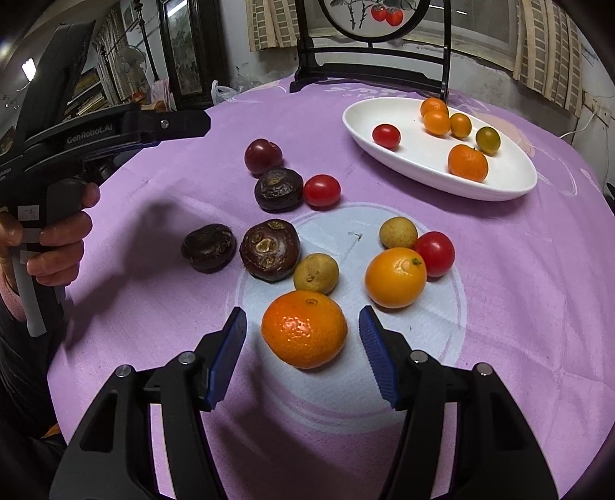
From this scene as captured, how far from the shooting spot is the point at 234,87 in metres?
1.272

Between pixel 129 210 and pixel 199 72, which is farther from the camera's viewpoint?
pixel 199 72

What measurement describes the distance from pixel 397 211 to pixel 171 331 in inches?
7.66

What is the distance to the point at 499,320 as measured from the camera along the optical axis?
0.365 ft

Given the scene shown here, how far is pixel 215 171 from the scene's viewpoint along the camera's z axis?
255 mm

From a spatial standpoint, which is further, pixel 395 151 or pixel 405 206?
pixel 395 151

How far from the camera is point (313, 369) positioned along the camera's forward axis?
0.117 meters

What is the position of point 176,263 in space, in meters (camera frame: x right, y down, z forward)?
(-0.106, 0.010, 0.175)

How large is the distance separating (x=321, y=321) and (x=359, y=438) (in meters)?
0.067

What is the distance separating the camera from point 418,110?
29.0cm

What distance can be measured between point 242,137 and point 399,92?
349 millimetres

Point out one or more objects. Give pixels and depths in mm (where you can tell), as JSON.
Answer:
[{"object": "big orange", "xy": [305, 329], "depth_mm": 101}, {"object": "white dish", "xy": [500, 185]}]

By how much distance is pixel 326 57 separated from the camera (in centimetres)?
46.5

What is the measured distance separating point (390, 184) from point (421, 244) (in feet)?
0.298

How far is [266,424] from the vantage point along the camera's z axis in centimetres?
9.9

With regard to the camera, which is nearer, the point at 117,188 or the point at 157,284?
the point at 157,284

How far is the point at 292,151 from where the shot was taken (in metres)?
0.260

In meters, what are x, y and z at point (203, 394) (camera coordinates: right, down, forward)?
(-0.033, 0.046, 0.061)
